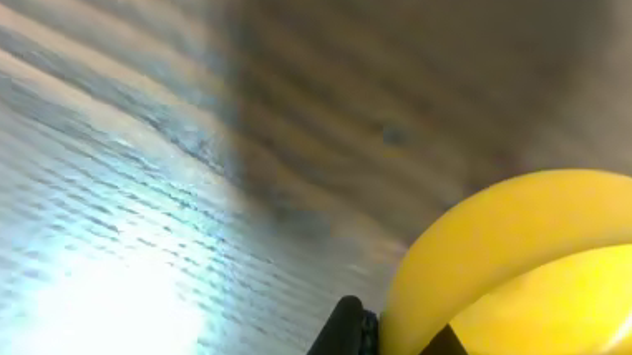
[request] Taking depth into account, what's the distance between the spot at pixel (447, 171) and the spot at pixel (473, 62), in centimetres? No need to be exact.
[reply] ~3cm
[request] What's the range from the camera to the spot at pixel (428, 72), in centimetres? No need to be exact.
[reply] ~15cm
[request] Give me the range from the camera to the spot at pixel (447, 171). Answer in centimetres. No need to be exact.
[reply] ~15cm
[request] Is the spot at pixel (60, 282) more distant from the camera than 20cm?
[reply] no
